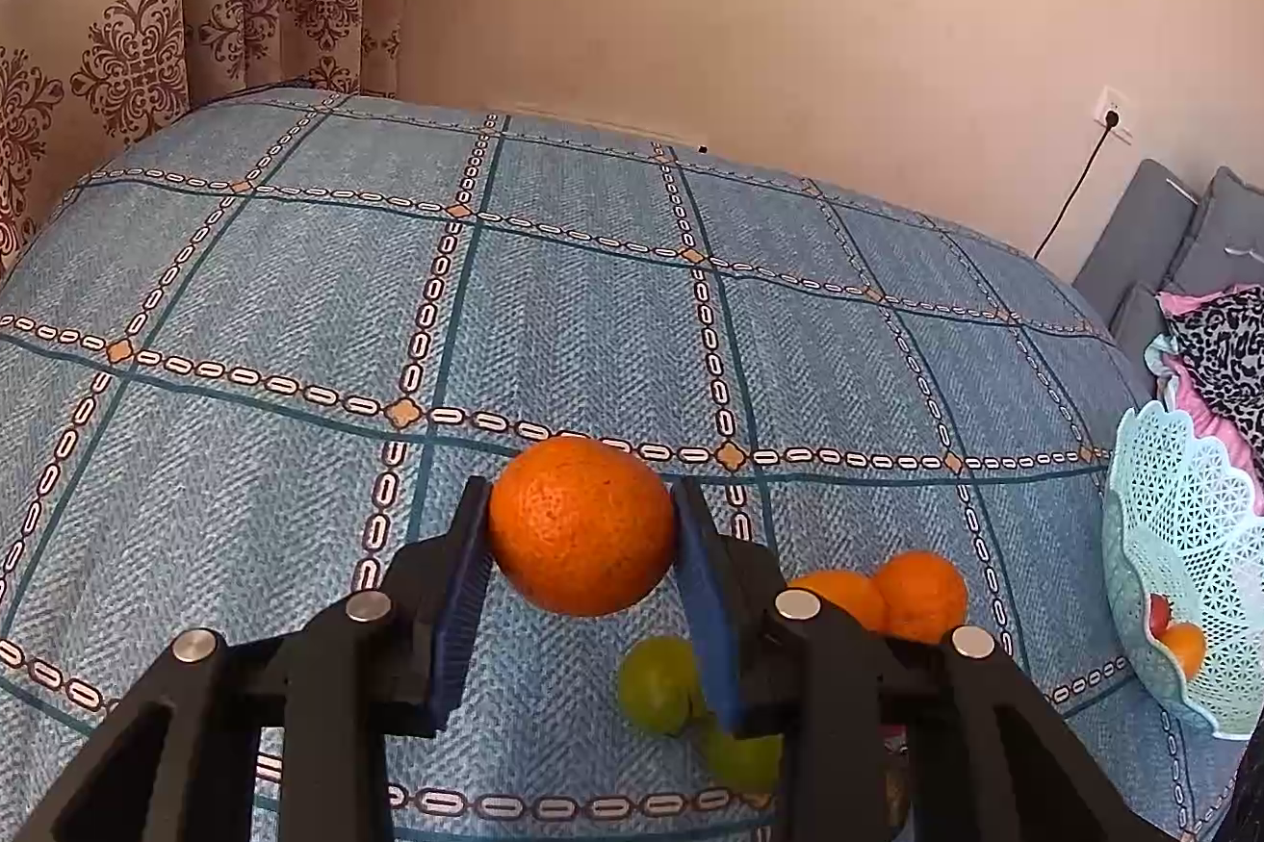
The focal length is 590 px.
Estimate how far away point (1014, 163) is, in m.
1.020
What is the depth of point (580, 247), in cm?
30.8
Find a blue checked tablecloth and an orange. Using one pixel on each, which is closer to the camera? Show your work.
Blue checked tablecloth: at (247, 314), depth ~ 22.4 cm
Orange: at (581, 524), depth ~ 10.2 cm
Depths: 10.2 < 22.4
Answer: orange
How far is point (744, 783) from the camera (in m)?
0.129
